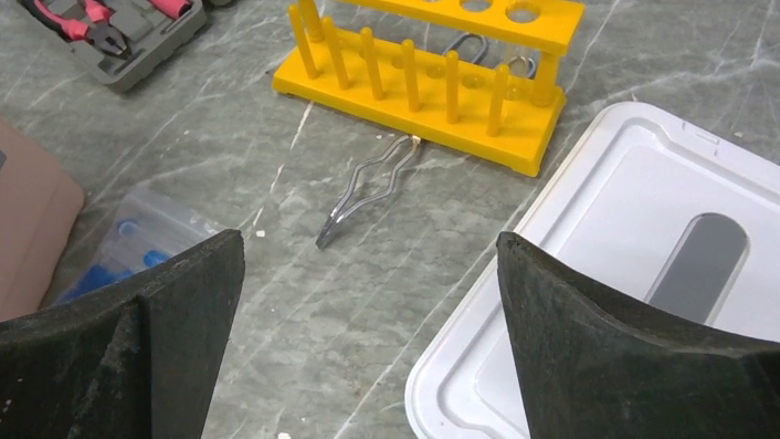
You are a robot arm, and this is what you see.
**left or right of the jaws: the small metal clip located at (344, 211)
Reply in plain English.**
Left, that's it.

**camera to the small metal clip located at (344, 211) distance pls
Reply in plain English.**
361 mm.

